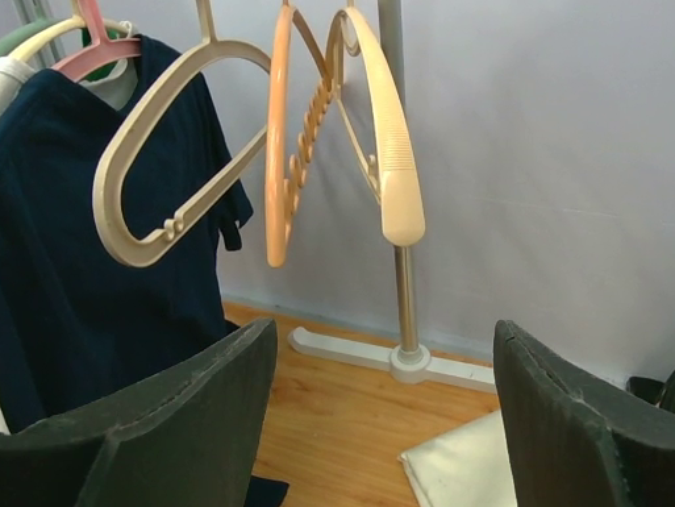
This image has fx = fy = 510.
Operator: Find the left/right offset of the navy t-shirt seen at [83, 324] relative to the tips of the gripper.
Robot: It's 0.216 m left.
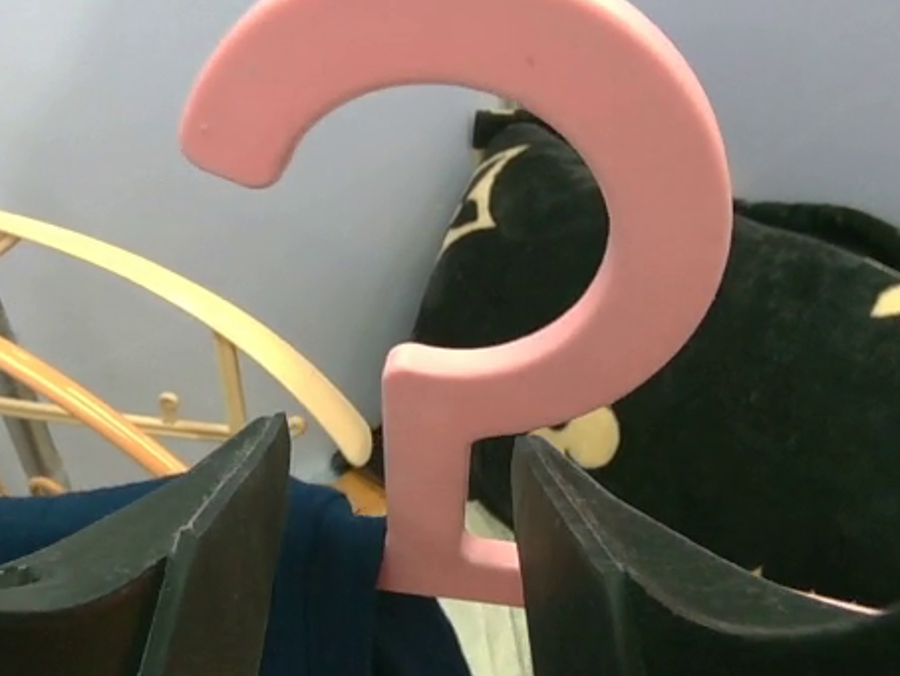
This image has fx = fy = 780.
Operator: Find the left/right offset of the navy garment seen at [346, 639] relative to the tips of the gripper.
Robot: It's 0.009 m left.
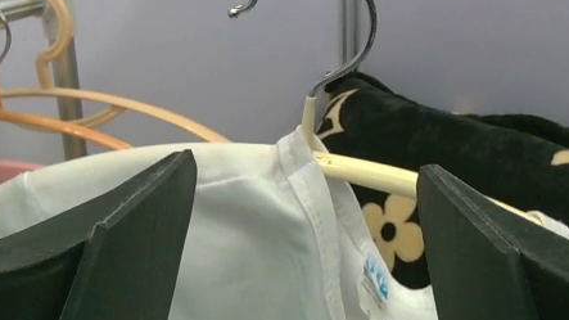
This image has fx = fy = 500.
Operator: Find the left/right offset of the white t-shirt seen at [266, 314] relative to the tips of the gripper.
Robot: It's 0.016 m left.
